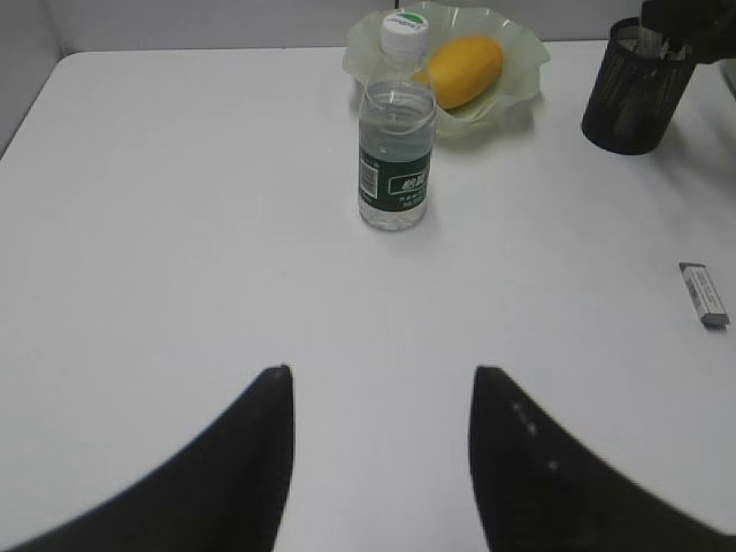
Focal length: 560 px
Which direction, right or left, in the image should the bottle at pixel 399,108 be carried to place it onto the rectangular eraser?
right
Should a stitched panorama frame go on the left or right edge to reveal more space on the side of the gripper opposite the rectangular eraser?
left
